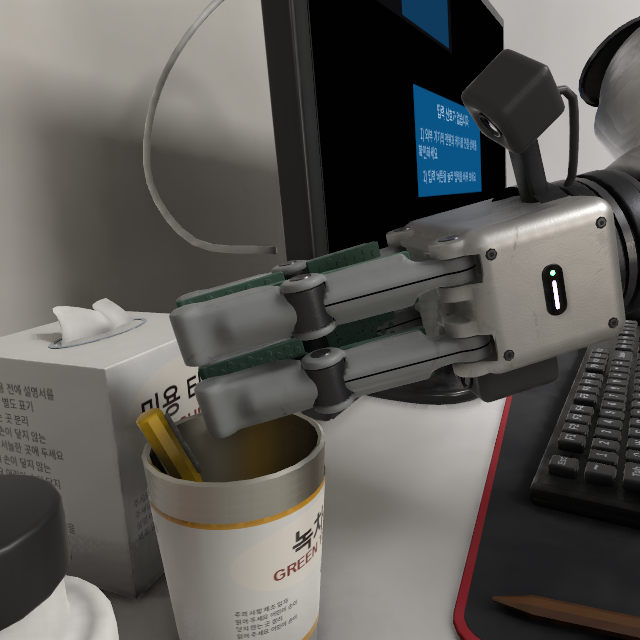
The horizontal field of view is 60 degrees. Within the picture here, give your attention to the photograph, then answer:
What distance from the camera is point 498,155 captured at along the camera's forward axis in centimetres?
80.1

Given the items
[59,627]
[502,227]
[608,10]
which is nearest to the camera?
[59,627]

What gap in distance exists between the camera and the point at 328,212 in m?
0.35

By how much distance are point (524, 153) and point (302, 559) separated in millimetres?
179

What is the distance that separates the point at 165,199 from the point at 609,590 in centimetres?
50.8

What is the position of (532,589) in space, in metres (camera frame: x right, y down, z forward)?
(0.106, 0.134, 0.276)

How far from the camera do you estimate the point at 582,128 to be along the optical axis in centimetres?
104.4

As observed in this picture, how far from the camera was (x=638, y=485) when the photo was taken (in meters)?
0.32

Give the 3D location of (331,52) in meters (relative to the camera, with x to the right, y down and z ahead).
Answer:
(0.007, -0.167, 0.345)

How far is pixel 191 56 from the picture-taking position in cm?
61.2

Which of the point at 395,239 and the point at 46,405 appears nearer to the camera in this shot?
the point at 395,239

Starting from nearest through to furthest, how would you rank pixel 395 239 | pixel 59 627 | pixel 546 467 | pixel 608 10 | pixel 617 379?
pixel 59 627
pixel 395 239
pixel 546 467
pixel 617 379
pixel 608 10

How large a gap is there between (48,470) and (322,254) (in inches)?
7.63

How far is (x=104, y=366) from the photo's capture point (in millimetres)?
260

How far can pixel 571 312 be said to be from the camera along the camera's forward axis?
20.2 centimetres

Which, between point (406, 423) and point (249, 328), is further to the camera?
point (406, 423)

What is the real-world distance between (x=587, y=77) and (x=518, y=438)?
0.867 feet

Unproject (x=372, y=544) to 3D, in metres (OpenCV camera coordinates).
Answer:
(0.031, 0.130, 0.322)

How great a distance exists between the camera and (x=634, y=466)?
0.34 m

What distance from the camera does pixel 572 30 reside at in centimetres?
101.5

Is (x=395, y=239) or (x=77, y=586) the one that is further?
(x=395, y=239)

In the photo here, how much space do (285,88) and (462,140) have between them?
361mm

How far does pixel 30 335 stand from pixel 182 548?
0.604 ft
